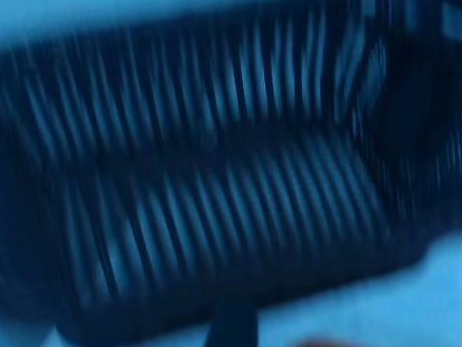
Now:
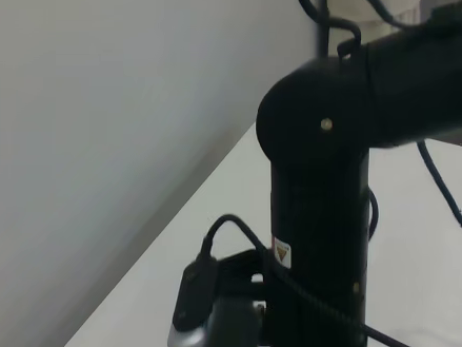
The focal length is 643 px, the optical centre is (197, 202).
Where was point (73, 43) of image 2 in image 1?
out of view
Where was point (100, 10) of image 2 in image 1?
out of view
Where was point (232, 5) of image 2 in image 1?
out of view
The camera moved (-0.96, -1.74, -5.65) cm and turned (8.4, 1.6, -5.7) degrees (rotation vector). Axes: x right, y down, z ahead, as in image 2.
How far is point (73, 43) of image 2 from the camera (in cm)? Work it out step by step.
Match in image 1: out of view, so can't triangulate
Estimated depth ≈ 77.2 cm
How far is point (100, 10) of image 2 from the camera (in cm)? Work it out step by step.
Match in image 1: out of view, so can't triangulate
Estimated depth ≈ 79.5 cm
